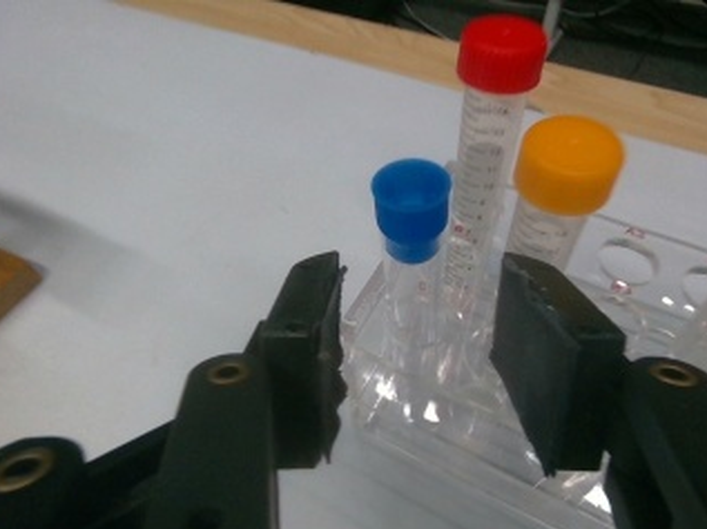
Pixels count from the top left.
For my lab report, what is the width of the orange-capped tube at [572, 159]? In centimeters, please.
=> The orange-capped tube at [572, 159] is approximately 1.9 centimeters in width.
